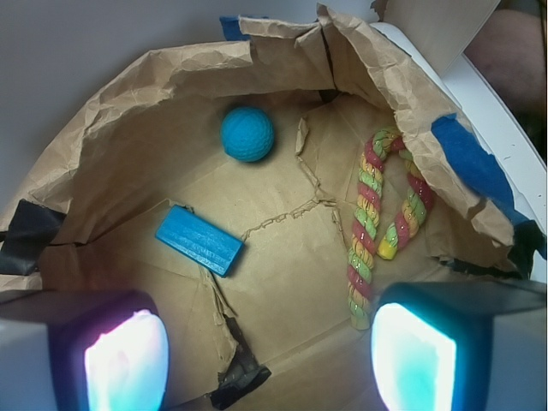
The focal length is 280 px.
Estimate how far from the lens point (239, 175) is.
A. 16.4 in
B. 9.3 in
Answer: B
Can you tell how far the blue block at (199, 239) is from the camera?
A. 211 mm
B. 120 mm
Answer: A
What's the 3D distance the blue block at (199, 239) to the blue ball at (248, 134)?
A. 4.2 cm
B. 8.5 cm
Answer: B
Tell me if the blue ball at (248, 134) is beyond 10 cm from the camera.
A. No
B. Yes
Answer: B
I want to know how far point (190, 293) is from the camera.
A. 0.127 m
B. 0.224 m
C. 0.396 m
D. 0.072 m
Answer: B
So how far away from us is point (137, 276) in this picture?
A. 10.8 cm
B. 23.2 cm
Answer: B
